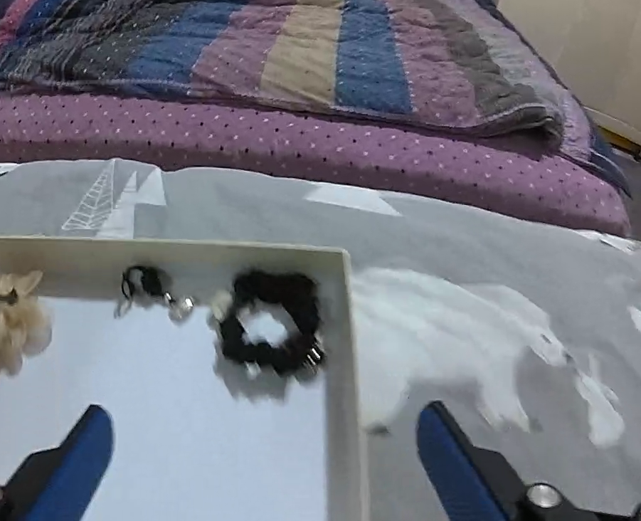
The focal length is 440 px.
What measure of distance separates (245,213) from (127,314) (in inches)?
4.38

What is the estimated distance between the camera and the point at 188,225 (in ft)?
0.968

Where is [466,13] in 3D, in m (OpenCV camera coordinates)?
(0.598, -0.961, 1.457)

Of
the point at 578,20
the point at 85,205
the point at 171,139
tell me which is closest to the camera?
the point at 85,205

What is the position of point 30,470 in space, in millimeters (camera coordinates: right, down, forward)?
(-59, 43, 68)

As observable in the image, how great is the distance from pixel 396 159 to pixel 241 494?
2.509 feet

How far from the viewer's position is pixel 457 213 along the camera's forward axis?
344 millimetres

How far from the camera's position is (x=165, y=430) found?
0.205m

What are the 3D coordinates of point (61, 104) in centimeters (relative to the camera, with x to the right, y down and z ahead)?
(-60.0, -38.3, 86.3)

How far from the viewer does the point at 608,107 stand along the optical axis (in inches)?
80.72

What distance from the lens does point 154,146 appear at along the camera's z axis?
33.36 inches

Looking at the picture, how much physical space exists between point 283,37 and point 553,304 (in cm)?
101.1

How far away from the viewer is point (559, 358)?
10.45 inches

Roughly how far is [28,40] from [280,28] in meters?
0.803

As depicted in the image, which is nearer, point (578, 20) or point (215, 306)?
point (215, 306)

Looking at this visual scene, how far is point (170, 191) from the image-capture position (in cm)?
31.1

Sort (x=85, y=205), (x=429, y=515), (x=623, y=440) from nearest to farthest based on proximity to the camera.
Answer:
1. (x=429, y=515)
2. (x=623, y=440)
3. (x=85, y=205)

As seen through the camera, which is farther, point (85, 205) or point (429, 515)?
point (85, 205)

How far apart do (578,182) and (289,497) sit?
0.966 m

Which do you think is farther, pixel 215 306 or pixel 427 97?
pixel 427 97

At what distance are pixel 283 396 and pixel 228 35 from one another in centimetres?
107.1

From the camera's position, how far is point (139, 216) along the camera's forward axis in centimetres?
29.3

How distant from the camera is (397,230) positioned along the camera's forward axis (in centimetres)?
31.9
